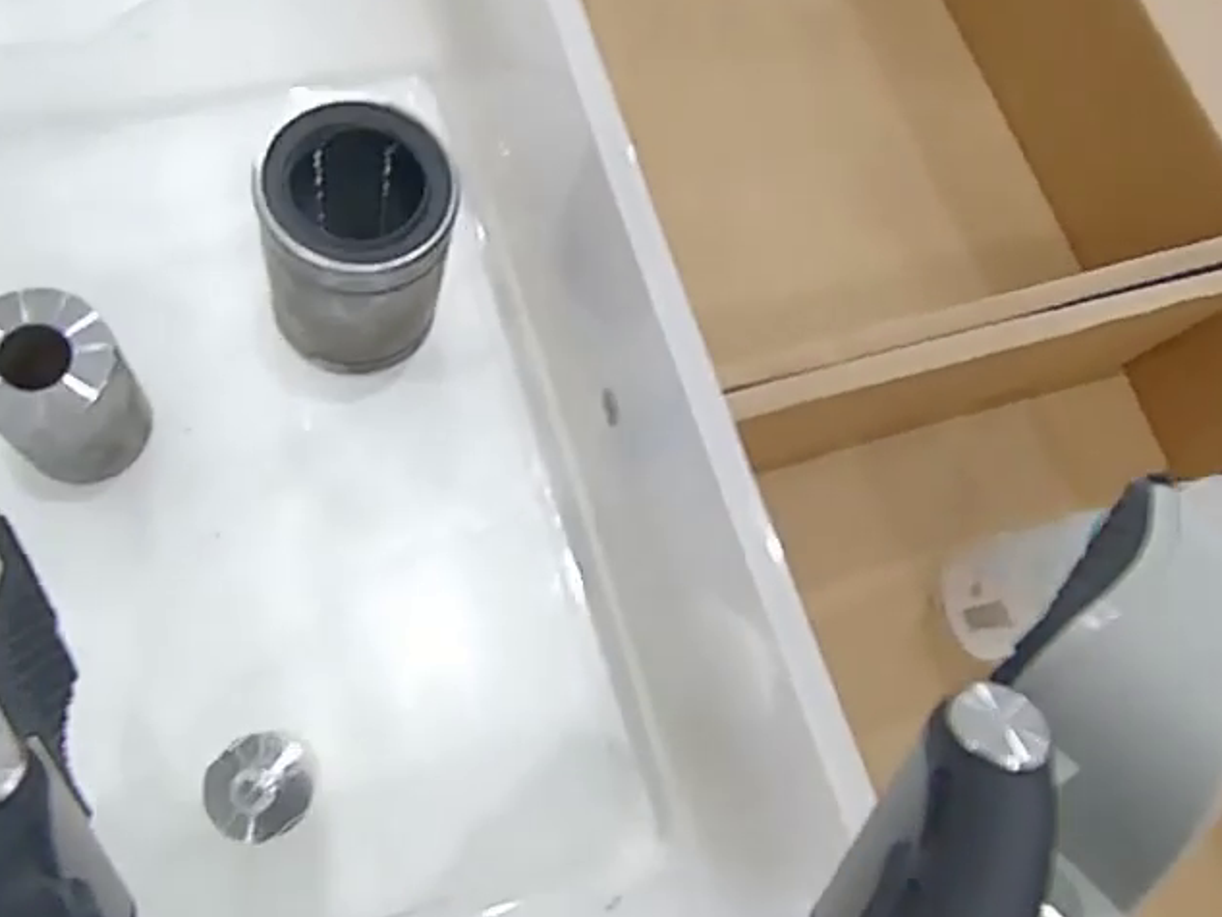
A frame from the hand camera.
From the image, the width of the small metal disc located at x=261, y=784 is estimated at 2.5 cm.
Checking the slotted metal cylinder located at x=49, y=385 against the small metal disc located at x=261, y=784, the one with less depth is the small metal disc.
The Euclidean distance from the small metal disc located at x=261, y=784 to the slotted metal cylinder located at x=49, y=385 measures 11.6 cm.
